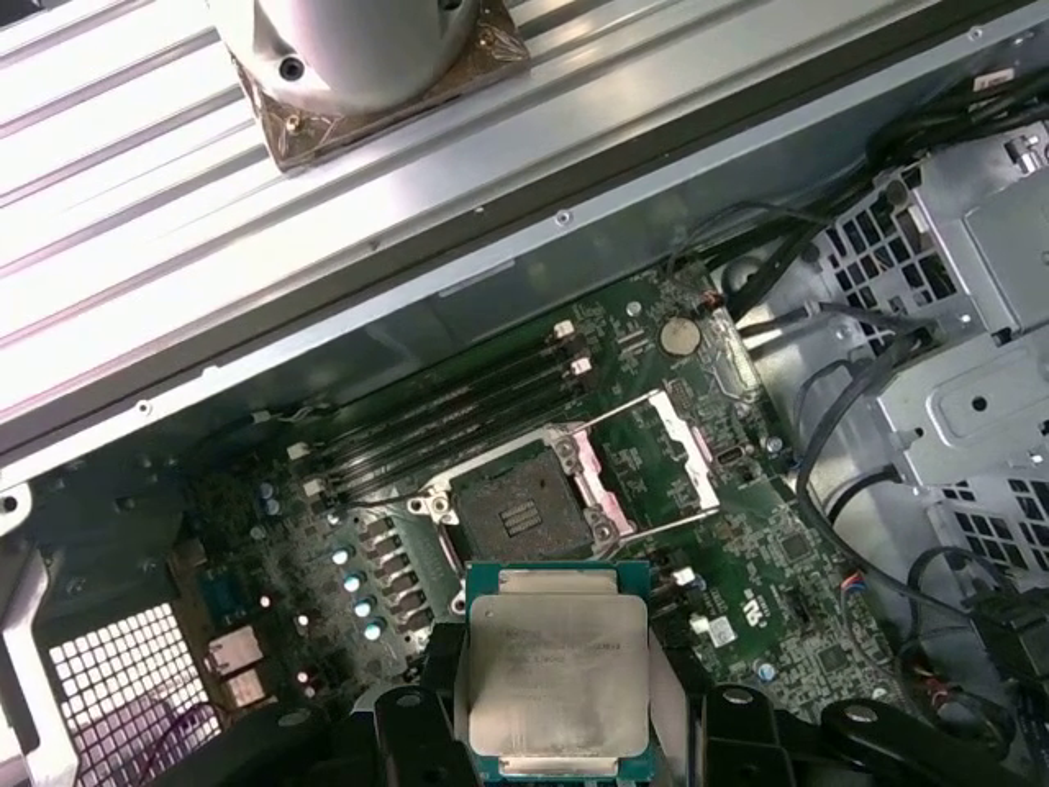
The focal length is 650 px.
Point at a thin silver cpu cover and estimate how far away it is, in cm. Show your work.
Pixel: (559, 671)
Edges: (558, 594), (558, 756)
Size in pixels = 756 - 594 = 162 px
True size ≈ 3.8 cm
Distance = focal length · true size / size in pixels = 650 · 3.8 / 162 = 15.2 cm
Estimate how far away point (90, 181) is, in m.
0.383
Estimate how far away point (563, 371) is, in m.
0.336
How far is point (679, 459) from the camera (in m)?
0.336
